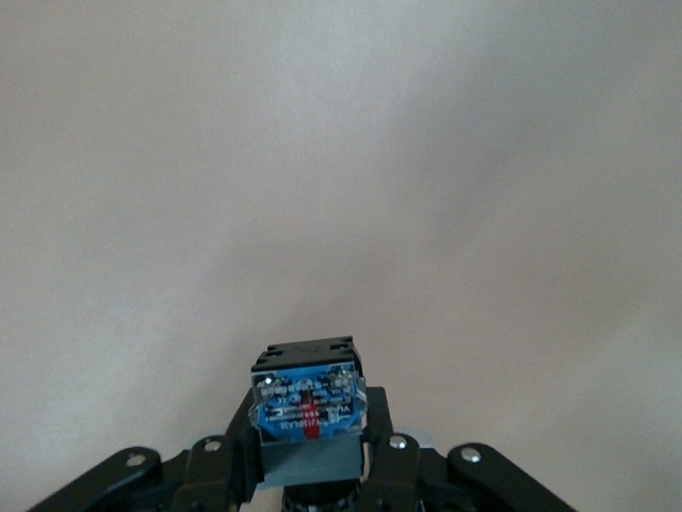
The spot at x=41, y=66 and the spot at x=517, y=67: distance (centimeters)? 34.3
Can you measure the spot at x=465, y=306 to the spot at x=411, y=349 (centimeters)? 5.7
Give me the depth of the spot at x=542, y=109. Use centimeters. 31.6
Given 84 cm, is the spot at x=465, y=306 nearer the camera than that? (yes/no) Yes
